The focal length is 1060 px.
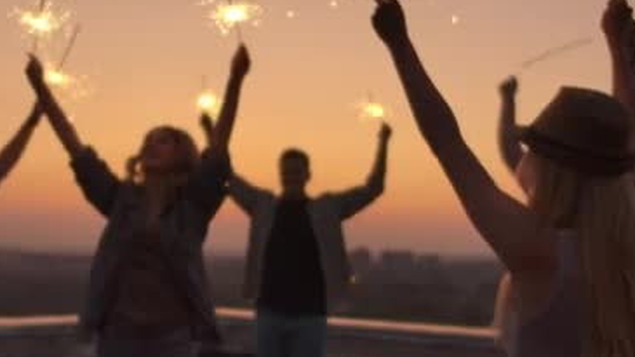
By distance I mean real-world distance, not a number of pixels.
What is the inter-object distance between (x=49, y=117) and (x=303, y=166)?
9.49ft

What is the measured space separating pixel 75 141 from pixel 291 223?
2.77 m

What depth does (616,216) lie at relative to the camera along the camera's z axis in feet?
6.67

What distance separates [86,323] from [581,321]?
2577mm

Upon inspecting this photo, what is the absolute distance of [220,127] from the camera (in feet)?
14.6

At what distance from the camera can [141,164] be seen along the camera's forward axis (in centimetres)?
439

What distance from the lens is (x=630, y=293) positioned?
6.65 ft

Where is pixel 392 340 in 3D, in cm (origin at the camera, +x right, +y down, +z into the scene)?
(59, 129, 846)

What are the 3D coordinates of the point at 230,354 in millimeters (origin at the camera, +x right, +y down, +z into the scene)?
(-777, 1569, 9429)

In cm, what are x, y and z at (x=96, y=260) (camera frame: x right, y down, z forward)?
(-90, 33, 426)

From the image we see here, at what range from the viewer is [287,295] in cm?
683

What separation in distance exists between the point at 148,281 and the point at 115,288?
0.13 metres

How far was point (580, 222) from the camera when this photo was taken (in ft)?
6.71

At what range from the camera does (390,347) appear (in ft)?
27.8

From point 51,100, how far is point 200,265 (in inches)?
36.9

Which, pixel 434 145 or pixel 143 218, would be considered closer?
pixel 434 145

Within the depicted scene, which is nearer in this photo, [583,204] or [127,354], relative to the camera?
[583,204]

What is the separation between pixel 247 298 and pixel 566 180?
541 cm

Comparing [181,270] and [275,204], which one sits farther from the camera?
[275,204]

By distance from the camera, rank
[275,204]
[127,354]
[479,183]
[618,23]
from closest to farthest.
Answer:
[479,183] < [618,23] < [127,354] < [275,204]

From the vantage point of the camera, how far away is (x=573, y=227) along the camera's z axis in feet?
6.72

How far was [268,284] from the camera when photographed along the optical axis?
688cm

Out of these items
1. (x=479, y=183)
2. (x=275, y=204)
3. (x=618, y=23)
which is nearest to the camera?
(x=479, y=183)
